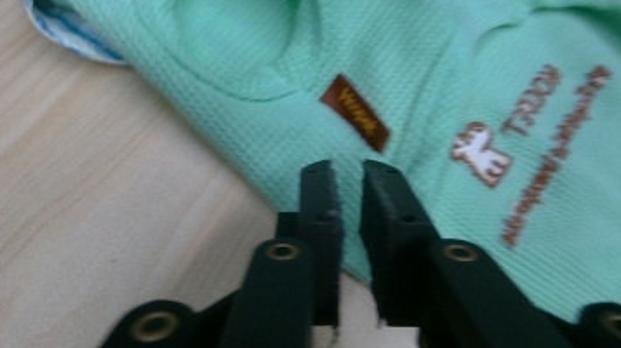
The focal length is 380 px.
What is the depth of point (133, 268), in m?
0.116
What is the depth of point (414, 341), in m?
0.121
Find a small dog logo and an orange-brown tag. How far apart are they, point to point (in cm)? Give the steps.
Small dog logo: at (489, 164), depth ~ 12.7 cm
Orange-brown tag: at (341, 96), depth ~ 11.5 cm
Offset across the image ~ 5.5 cm
Depth offset = 12.7 - 11.5 = 1.2 cm
Total distance = sqrt(offset across the image**2 + depth offset**2) = sqrt(5.5**2 + 1.2**2) = 5.6 cm
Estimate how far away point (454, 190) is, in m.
0.116
